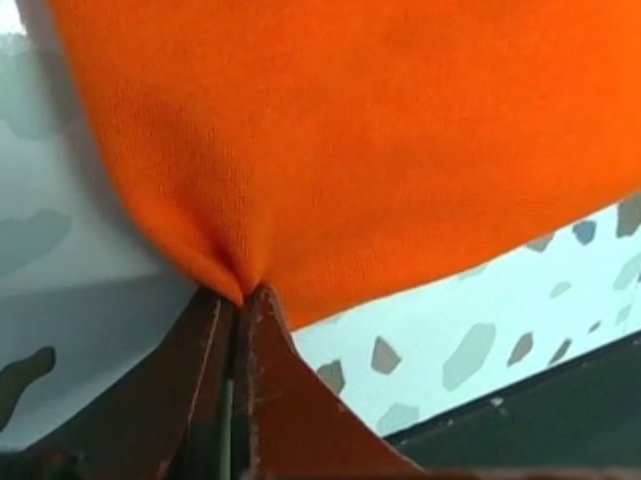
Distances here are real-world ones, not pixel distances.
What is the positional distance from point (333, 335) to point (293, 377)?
0.080 metres

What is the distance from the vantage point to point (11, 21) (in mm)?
107

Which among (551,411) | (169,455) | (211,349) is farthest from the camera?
(551,411)

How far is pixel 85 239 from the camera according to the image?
13.0 cm

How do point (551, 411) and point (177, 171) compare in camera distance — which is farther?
point (551, 411)

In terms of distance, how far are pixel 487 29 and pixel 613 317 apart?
0.140 m

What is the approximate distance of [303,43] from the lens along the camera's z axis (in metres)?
0.123

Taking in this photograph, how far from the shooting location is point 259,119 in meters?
0.124

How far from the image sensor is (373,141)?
138 millimetres

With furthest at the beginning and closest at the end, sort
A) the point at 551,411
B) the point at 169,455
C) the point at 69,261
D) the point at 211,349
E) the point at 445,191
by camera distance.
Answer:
1. the point at 551,411
2. the point at 445,191
3. the point at 69,261
4. the point at 211,349
5. the point at 169,455

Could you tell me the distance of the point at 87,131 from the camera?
0.400 feet

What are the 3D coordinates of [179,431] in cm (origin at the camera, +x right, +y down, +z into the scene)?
(-1.5, 2.0, 8.2)

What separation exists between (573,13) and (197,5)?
3.03 inches

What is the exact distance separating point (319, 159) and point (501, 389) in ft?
0.403

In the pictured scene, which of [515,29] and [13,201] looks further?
[515,29]

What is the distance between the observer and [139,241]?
13.7 cm

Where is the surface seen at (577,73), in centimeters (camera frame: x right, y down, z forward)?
(5.1, -3.4, 15.6)

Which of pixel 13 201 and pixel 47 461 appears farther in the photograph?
pixel 13 201

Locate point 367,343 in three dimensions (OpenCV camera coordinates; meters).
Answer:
(0.011, 0.024, 0.186)

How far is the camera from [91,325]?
13.9 cm

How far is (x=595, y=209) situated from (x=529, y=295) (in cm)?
3.7

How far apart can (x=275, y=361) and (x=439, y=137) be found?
0.198 feet

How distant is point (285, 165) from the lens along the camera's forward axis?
130mm
